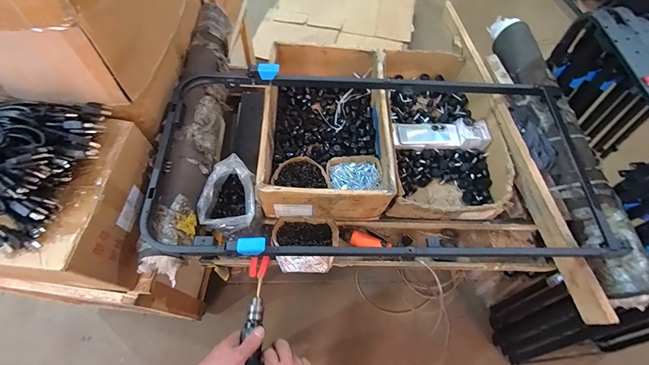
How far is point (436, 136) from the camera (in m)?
0.947
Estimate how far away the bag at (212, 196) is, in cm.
81.8
